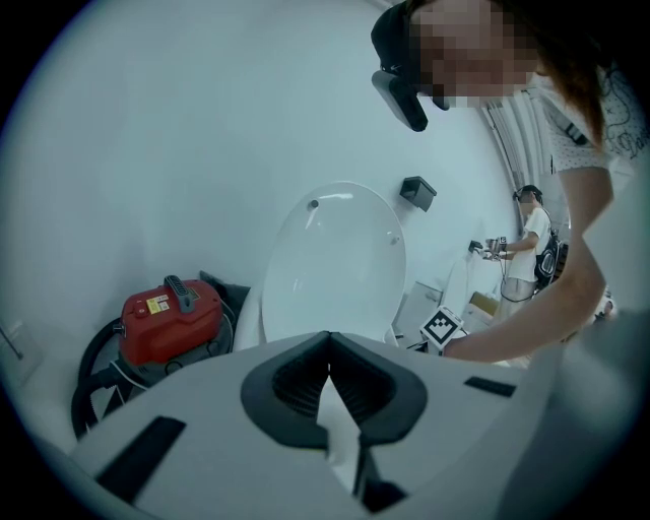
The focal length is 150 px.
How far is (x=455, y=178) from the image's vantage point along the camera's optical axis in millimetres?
867

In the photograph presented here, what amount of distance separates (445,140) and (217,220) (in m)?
1.428

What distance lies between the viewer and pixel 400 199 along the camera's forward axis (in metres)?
0.747

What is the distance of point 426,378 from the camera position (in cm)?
4.8

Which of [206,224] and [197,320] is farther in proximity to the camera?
[206,224]

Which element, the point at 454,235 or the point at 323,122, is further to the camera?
the point at 454,235

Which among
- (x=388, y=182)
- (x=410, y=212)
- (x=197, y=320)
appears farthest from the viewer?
(x=410, y=212)

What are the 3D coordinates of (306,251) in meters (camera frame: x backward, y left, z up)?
(-0.301, 0.041, 0.015)

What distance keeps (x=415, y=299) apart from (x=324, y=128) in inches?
37.61

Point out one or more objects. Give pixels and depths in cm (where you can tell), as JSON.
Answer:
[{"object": "red canister vacuum cleaner", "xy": [168, 317]}, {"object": "raised white oval lid", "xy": [334, 265], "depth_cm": 33.9}]

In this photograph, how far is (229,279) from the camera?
1.888 feet

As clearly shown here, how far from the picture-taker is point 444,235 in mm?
969

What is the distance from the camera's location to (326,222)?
0.316 meters

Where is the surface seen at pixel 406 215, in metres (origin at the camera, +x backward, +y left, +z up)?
(-0.789, -0.448, 0.243)

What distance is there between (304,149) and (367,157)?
0.964 feet

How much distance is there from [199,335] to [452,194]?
1521 mm

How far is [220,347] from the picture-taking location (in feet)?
1.053

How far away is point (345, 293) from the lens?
1.177ft
